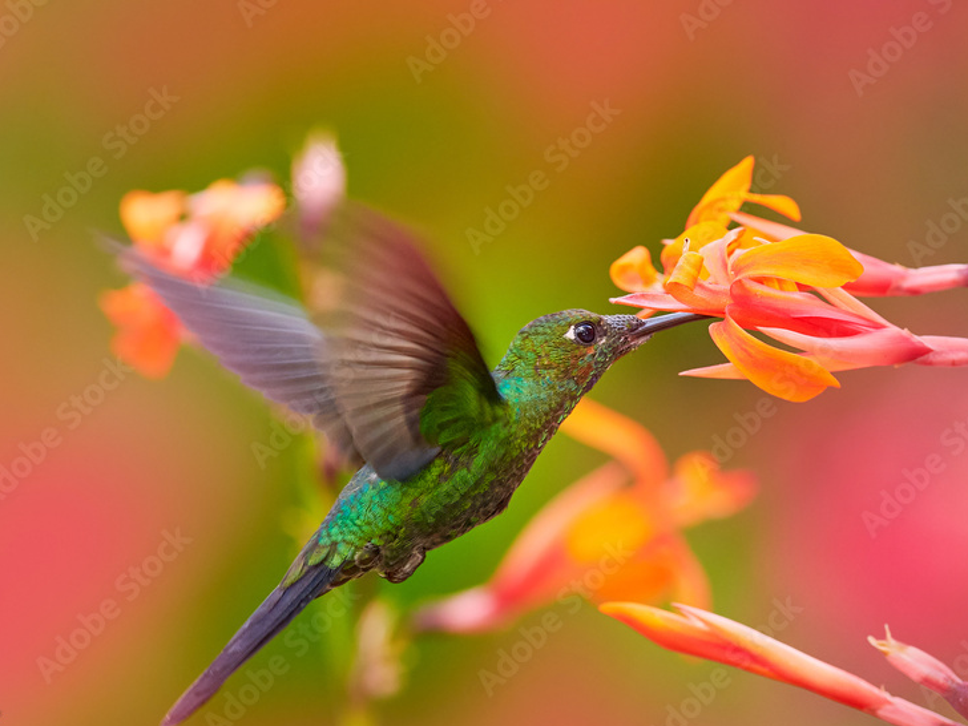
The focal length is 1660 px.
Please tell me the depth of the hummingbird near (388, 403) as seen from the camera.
29.2 cm
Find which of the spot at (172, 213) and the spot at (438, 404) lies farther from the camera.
the spot at (172, 213)
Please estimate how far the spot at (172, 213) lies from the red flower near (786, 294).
17.3 cm
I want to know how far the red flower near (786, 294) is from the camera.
27.9 cm
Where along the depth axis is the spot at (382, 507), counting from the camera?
31.9 cm
